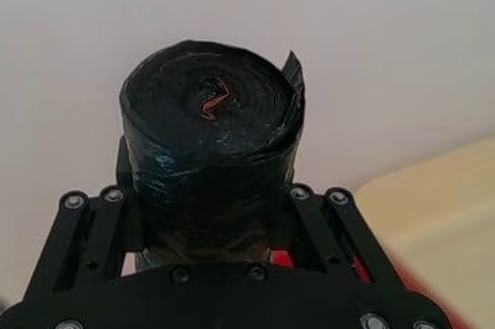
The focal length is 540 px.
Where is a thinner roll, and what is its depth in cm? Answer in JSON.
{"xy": [212, 111], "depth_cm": 14.2}
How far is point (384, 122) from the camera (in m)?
0.535
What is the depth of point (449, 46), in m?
0.528
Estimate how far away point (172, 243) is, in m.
0.152
